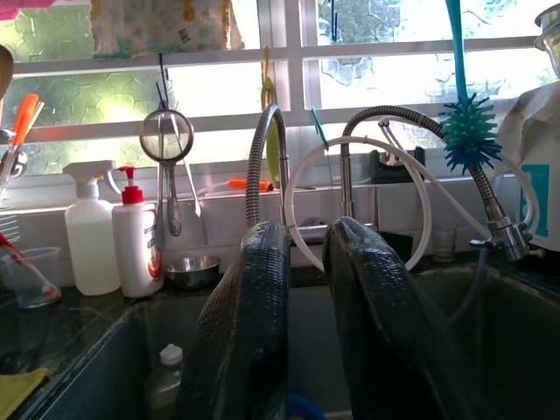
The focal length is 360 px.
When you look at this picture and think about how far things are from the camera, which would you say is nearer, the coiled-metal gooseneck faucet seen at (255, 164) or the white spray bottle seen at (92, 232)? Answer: the coiled-metal gooseneck faucet
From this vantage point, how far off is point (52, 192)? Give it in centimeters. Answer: 54.1 centimeters
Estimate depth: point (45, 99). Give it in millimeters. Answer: 589 millimeters
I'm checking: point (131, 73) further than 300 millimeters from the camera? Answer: yes
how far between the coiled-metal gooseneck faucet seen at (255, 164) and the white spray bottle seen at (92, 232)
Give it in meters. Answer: 0.294 meters
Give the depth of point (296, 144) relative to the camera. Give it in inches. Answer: 22.9 inches
